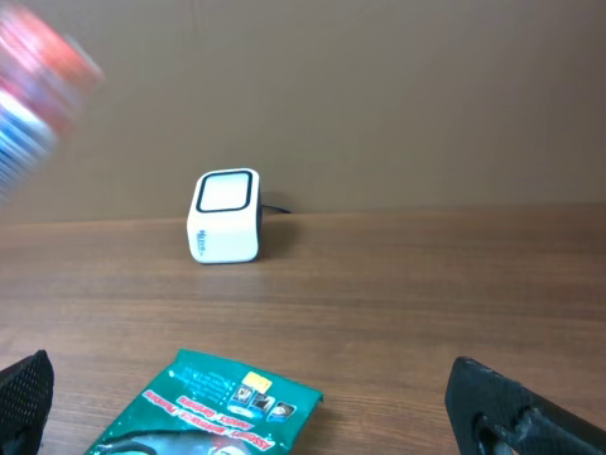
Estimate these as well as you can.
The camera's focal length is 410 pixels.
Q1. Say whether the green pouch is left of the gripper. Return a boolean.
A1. true

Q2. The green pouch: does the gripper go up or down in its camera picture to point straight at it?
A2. down

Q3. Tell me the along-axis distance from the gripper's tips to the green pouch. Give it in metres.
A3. 0.145

